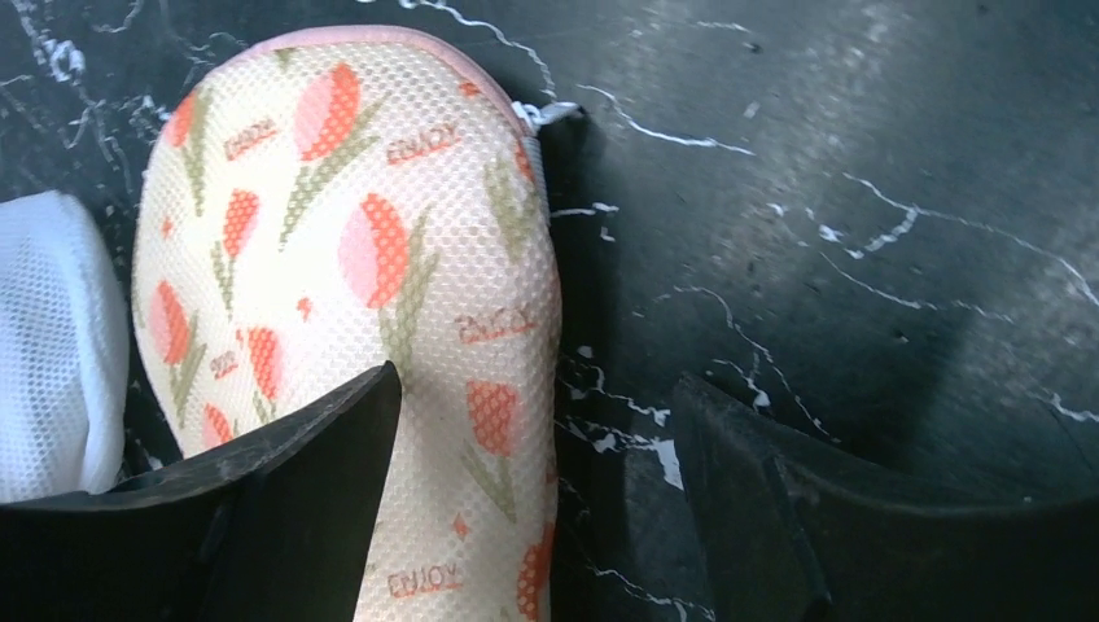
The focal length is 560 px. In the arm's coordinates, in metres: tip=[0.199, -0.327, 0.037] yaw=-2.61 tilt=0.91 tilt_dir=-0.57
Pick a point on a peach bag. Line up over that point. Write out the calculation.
Peach bag: pixel (350, 258)
Going straight down, the gripper lands at: (532, 387)
Gap right in the picture ≈ -0.044 m
Gap up in the picture ≈ 0.034 m
Picture right, in the arm's axes = (cos(yaw), sin(yaw)) = (cos(-2.61), sin(-2.61)) = (-0.862, -0.507)
Picture up, in the arm's axes = (-sin(yaw), cos(yaw)) = (0.507, -0.862)
Move = gap right · picture right + gap up · picture up = -0.044 · (-0.862, -0.507) + 0.034 · (0.507, -0.862) = (0.055, -0.007) m
New position = tip + move = (0.199, -0.327) + (0.055, -0.007) = (0.254, -0.334) m
Length of the move = √(0.055² + (-0.007)²) = 0.055 m
Lined up to begin with (within 0.02 m)? 0.055 ≥ 0.02, so no
